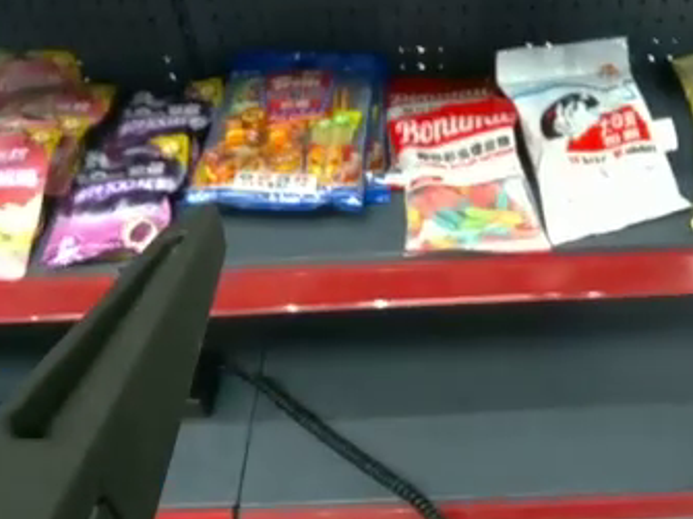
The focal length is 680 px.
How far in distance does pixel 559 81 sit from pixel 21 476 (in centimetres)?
66.3

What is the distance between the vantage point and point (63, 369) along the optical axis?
0.296 feet

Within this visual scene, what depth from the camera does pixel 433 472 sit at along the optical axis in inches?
33.79

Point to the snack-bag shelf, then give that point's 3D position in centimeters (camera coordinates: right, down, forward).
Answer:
[400, 273], at (4.9, 1.3, 58.8)

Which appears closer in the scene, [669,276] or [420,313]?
[669,276]

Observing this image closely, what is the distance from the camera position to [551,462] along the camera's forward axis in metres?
0.846

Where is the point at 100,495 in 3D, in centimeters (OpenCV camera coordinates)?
(-2.7, 2.7, 8.1)

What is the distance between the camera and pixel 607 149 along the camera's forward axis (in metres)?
0.602

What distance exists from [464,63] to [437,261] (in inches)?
11.68

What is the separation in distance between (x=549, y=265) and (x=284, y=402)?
48.4 centimetres

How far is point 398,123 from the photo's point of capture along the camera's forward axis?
0.654 meters

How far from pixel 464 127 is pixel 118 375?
573 millimetres

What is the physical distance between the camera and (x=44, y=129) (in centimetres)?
71.6

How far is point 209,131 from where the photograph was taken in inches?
28.23

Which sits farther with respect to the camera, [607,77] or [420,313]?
[420,313]

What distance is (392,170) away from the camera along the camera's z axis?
2.108 ft

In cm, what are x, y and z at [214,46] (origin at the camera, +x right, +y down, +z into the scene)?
(-14.1, -23.3, 77.6)

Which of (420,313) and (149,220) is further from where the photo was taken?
(420,313)
